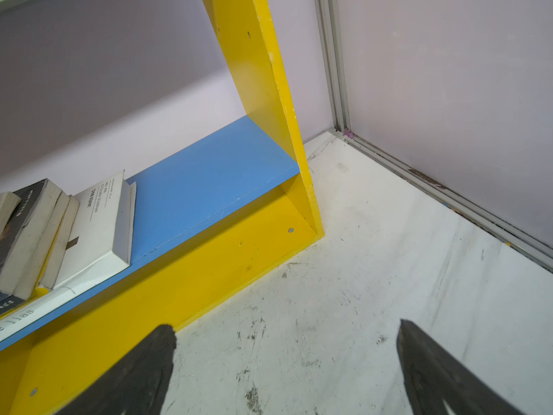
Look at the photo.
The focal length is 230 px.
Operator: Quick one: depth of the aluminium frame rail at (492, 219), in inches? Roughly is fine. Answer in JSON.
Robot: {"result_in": 12}
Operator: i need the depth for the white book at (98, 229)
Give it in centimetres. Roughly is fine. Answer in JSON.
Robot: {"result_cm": 27}
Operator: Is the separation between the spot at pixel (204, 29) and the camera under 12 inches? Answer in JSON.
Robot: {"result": false}
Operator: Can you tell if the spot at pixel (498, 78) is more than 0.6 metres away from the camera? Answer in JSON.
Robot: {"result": false}
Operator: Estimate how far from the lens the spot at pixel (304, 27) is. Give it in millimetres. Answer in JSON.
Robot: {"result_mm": 476}
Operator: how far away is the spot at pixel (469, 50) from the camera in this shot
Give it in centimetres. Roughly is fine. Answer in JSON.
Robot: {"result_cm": 27}
